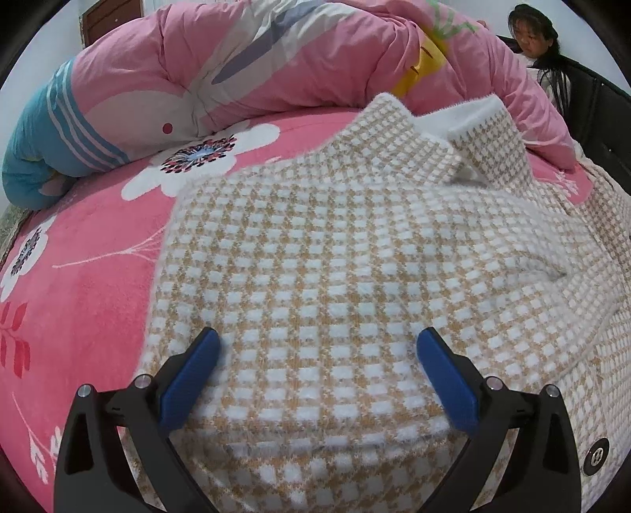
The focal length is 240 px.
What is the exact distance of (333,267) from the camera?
0.443 ft

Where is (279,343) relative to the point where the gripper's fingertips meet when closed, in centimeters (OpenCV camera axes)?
(-1.6, 0.2, -2.1)

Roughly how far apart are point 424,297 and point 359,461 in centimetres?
8.9

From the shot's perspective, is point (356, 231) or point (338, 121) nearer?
point (356, 231)

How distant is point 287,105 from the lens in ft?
1.243

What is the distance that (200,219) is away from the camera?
0.141 meters

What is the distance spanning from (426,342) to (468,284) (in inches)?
2.03

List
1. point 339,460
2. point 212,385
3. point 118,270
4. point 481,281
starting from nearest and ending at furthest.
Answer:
point 339,460 → point 212,385 → point 481,281 → point 118,270

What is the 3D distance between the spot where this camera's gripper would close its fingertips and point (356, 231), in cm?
6.6

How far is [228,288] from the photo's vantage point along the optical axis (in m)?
0.126

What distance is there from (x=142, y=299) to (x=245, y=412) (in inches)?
4.26

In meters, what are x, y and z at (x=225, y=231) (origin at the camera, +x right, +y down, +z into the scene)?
(-0.056, -0.021, 0.143)

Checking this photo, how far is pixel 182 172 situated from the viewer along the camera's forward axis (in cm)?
25.8

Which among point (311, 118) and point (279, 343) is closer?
point (279, 343)

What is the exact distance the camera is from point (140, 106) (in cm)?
26.6

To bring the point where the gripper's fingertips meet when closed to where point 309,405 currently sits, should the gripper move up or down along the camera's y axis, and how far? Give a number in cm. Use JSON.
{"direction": "down", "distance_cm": 2.1}

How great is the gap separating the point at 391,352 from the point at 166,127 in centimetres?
48.1

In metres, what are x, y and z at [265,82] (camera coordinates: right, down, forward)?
(-0.087, -0.323, 0.331)

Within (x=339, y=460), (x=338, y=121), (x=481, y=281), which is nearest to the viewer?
(x=339, y=460)

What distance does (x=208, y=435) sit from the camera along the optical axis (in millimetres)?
74

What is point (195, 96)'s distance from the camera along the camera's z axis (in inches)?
12.57

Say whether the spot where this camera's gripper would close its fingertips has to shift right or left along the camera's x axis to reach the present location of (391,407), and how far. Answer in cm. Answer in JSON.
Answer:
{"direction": "right", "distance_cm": 3.2}

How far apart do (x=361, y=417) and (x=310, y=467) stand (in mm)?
29

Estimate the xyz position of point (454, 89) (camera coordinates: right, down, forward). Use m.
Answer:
(0.273, -0.347, 0.324)

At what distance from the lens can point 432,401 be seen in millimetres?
84

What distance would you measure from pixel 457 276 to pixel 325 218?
0.308ft
